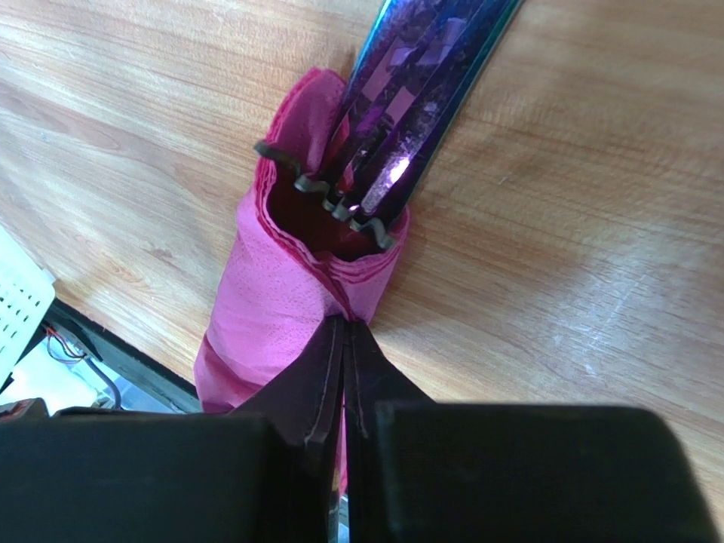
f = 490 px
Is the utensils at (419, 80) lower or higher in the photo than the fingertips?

higher

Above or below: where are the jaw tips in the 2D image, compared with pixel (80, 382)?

above

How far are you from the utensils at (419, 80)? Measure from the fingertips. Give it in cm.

9

